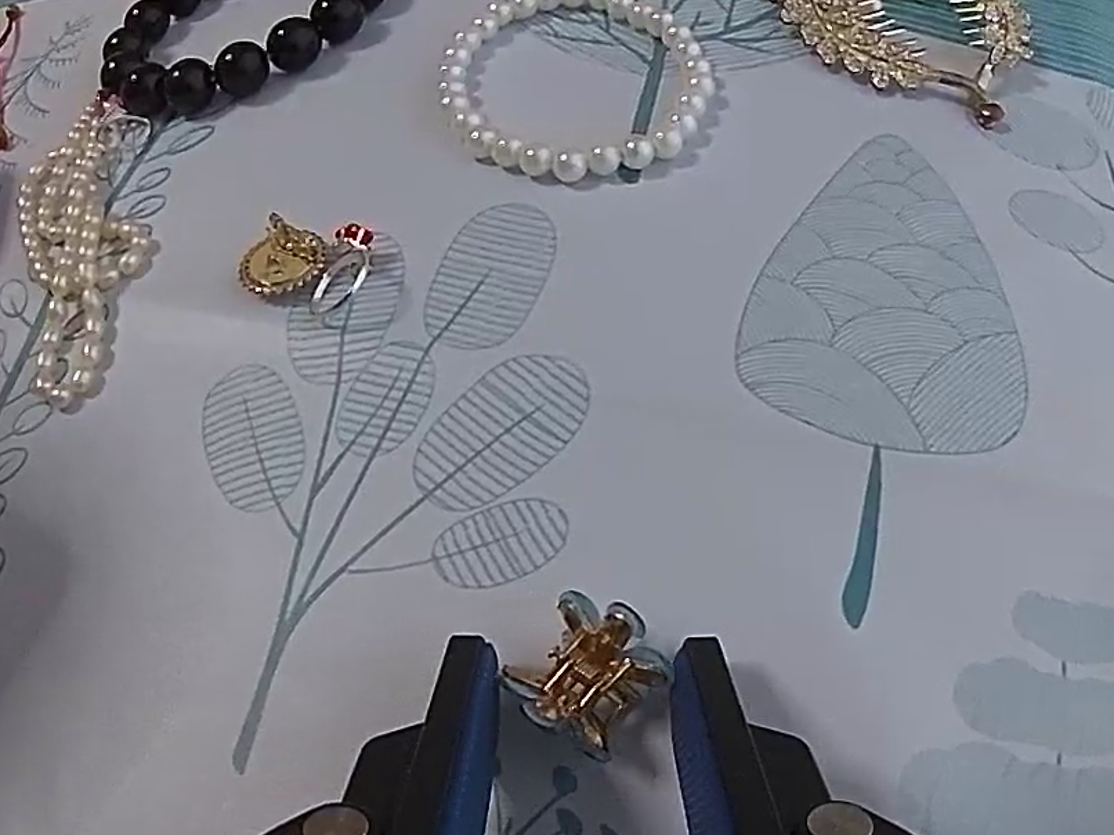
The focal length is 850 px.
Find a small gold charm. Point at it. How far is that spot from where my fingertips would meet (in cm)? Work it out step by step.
Where the fingertips would meet: pixel (587, 694), depth ≈ 12.9 cm
Small gold charm: pixel (599, 668), depth ≈ 12.4 cm
Ahead = object depth − fingertip depth = 12.4 − 12.9 = -0.5 cm
Right of the fingertips ≈ 0.2 cm
Down from the fingertips ≈ -0.6 cm
Distance = √(ahead² + right² + down²) = √((-0.5)² + 0.2² + (-0.6)²) = 0.8 cm
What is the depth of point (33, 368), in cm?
16.5
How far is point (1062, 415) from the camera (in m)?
0.146
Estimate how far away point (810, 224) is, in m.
0.170
